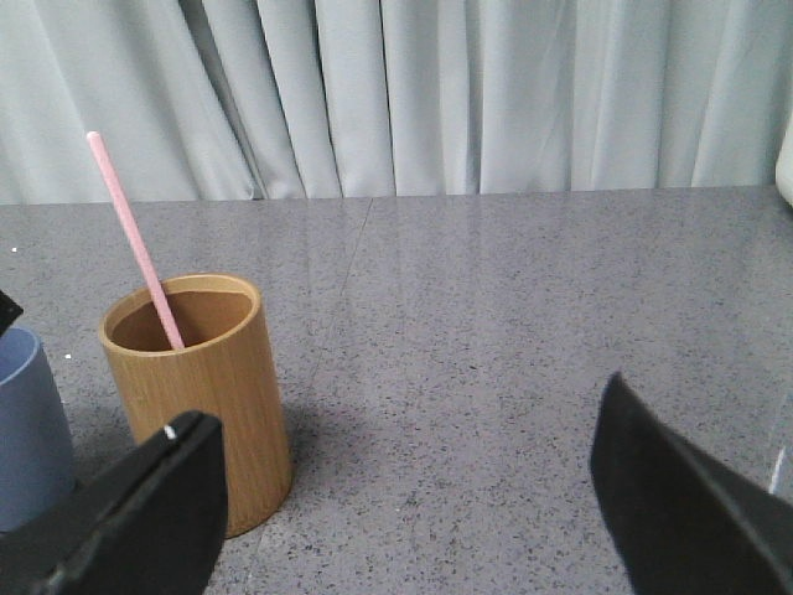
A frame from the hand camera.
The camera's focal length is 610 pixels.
<question>To bring the blue cup seen at (37, 451) within the gripper's grasp, should the gripper travel toward the camera image's right side?
a) no
b) yes</question>
<answer>a</answer>
<question>Annotating this image, I draw a line starting at the blue cup seen at (37, 451) and ending at the gripper. Does it head left or right?
a) left
b) right</question>
<answer>b</answer>
<question>In an image editor, if I drag the gripper horizontally until it overlaps the thin pale pink chopstick seen at (94, 139), which direction, right or left, do I drag?
a) left
b) right</question>
<answer>a</answer>
